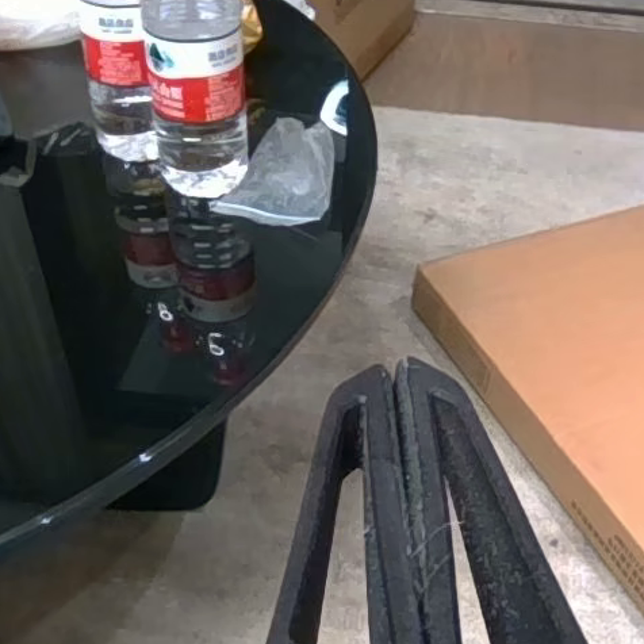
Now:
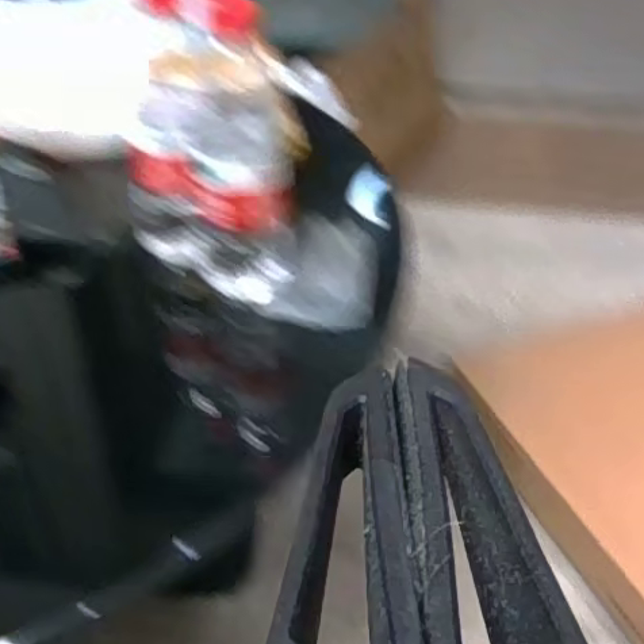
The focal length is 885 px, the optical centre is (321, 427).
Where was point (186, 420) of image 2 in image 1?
[146, 329]
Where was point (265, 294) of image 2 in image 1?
[223, 190]
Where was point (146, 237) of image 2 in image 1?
[98, 132]
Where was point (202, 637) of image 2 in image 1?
[168, 552]
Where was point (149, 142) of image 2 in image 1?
[97, 26]
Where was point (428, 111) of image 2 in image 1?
[398, 12]
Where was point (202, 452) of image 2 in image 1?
[164, 362]
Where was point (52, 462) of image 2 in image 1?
[2, 369]
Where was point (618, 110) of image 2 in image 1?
[592, 11]
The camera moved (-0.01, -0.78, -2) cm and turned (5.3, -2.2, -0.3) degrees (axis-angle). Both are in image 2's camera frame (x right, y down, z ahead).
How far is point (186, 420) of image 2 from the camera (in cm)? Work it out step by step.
Same point in image 1: (146, 329)
Lens distortion: small
With the camera's turn undone = (146, 329) rotated by (-5.3, 2.2, 0.3) degrees = (182, 411)
Disparity in y = 411 - 420 = -9 px, too small to triangulate
Estimated depth: about 57.3 cm
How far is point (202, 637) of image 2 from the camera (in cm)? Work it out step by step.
Same point in image 1: (168, 552)
Lens distortion: small
With the camera's turn undone = (168, 552) rotated by (-5.3, 2.2, 0.3) degrees = (200, 635)
Disparity in x = 200 - 202 = -2 px, too small to triangulate
Estimated depth: about 97.6 cm
